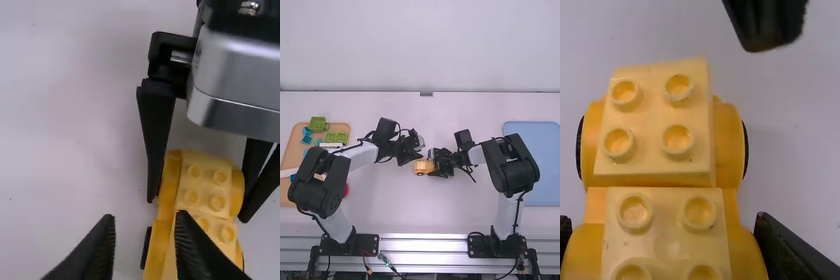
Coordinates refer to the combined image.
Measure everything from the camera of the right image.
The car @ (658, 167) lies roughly 1.2 inches from the fingertips.
